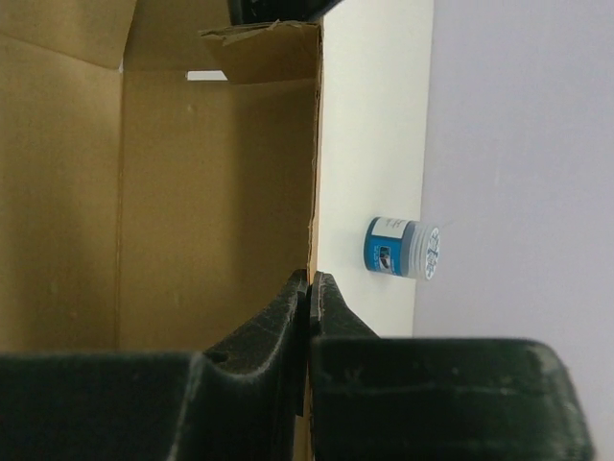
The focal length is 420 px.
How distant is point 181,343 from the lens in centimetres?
20.5

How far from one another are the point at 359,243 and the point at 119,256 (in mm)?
281

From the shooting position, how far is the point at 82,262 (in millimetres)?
194

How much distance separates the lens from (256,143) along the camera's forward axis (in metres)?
0.189

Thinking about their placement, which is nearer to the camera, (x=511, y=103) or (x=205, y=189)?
(x=205, y=189)

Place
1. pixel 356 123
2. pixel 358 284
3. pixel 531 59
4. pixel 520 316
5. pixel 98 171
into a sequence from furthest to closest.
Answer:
pixel 520 316 > pixel 531 59 > pixel 358 284 > pixel 356 123 > pixel 98 171

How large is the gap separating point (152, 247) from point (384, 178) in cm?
33.1

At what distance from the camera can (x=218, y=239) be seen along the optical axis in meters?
0.198

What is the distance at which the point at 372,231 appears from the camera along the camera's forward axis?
45.7 cm

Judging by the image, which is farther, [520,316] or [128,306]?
[520,316]

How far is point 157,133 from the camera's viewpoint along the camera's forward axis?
0.662ft

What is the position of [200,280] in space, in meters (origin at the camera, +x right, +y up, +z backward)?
(-0.050, -0.024, -0.201)

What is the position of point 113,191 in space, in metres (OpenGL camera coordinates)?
(-0.093, 0.019, -0.205)

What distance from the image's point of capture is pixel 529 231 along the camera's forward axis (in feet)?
1.829

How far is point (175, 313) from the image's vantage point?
205 mm

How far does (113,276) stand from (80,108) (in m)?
0.079

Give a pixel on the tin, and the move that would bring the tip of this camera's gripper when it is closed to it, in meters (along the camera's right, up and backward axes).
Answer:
(402, 248), offset (0.099, -0.001, -0.289)

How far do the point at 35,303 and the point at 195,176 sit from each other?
0.084m
